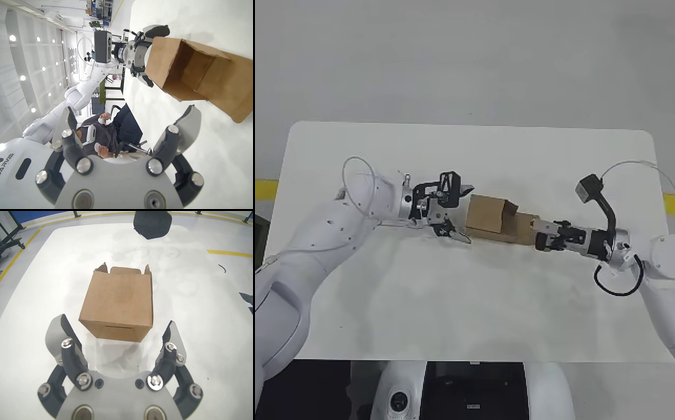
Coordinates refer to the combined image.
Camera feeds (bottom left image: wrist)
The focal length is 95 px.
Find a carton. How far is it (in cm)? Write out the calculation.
Location: (118, 301)
Edge pixels: (82, 305), (152, 303)
Apparent span = sqrt((152 - 82)^2 + (305 - 303)^2) = 70 px
Actual span: about 8.1 cm
Depth = focal length * actual span / apparent span = 95 * 8.1 / 70 = 11.0 cm
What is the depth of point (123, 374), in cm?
14.6
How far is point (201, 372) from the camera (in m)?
0.14
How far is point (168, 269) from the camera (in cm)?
25.5
